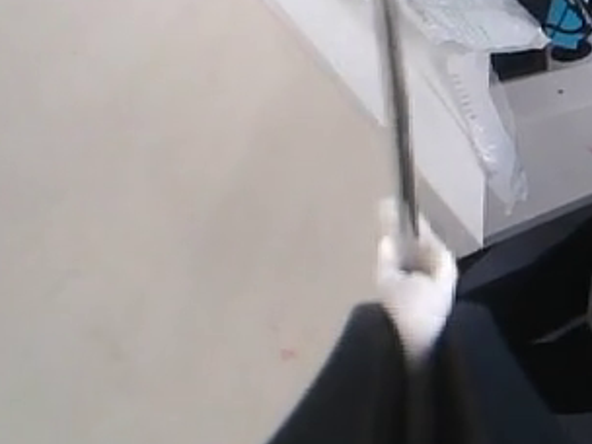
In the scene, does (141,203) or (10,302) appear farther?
(141,203)

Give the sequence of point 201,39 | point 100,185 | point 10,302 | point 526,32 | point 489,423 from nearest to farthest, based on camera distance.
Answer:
point 489,423, point 10,302, point 100,185, point 201,39, point 526,32

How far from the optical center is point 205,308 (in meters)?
0.473

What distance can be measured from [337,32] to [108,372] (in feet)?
1.238

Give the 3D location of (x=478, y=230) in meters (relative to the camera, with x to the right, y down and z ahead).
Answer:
(0.146, 0.008, 0.762)

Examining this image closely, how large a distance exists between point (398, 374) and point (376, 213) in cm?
54.7

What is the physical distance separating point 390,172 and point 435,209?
7.0 cm

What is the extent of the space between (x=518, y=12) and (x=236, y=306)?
0.491m

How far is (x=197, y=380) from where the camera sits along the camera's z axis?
0.449 meters

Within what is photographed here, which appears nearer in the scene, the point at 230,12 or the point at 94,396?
the point at 94,396

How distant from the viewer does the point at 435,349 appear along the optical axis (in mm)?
105

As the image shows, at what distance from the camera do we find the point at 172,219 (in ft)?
1.582

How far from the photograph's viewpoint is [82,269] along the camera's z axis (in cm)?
42.4

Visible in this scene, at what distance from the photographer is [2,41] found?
17.52 inches

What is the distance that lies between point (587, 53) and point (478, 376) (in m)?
1.511

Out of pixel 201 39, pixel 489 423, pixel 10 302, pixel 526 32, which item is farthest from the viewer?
pixel 526 32

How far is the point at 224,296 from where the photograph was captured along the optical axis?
1.602ft

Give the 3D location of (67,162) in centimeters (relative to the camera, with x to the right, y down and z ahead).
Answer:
(-10.1, -2.7, 44.4)

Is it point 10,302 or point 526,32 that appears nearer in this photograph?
point 10,302

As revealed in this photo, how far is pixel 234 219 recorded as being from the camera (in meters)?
0.521

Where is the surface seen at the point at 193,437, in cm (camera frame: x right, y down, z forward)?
(-4.2, 9.1, 43.3)

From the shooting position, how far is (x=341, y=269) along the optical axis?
0.580m

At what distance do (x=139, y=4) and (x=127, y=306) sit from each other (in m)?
0.188
